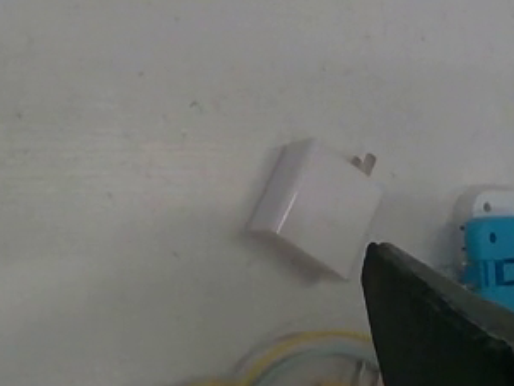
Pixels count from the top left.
Which direction, right or left, in the image should the blue plug be carried to place it onto the white adapter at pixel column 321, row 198?
Left.

Which way do you tap the white adapter, left or right in this view, to close the gap between it and the blue plug?
Right.

